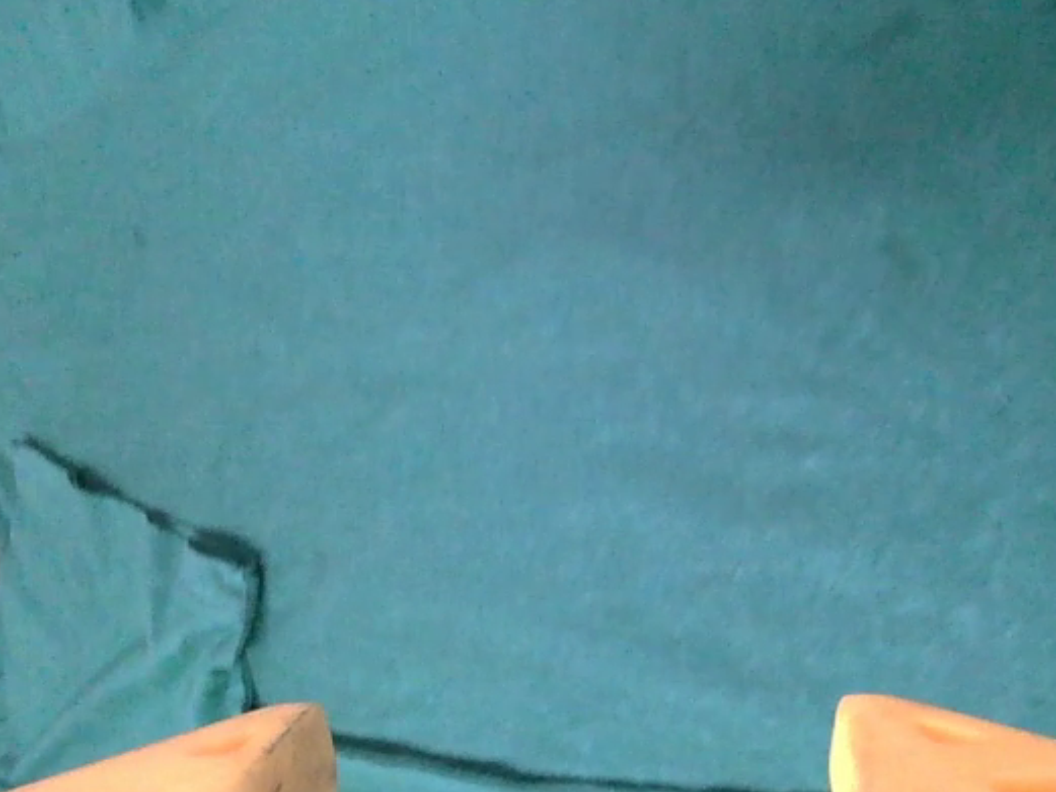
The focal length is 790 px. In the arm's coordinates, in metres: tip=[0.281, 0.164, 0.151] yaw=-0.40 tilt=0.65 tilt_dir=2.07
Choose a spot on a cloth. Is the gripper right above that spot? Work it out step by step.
Cloth: pixel (588, 314)
Going straight down, the gripper lands at: (841, 541)
Offset right in the image ~ -0.074 m
Offset up in the image ~ 0.065 m
Image right, in the arm's axes = (cos(yaw), sin(yaw)) = (cos(-0.40), sin(-0.40)) = (0.921, -0.389)
Image up, in the arm's axes = (-sin(yaw), cos(yaw)) = (0.389, 0.921)
Move = offset right * image right + offset up * image up = -0.074 * (0.921, -0.389) + 0.065 * (0.389, 0.921) = (-0.043, 0.089) m
Goal = tip + move = (0.281, 0.164) + (-0.043, 0.089) = (0.238, 0.253) m
Length of the move = sqrt((-0.043)**2 + 0.089**2) = 0.099 m
Lined up (within 0.02 m)? 0.099 >= 0.02, so no
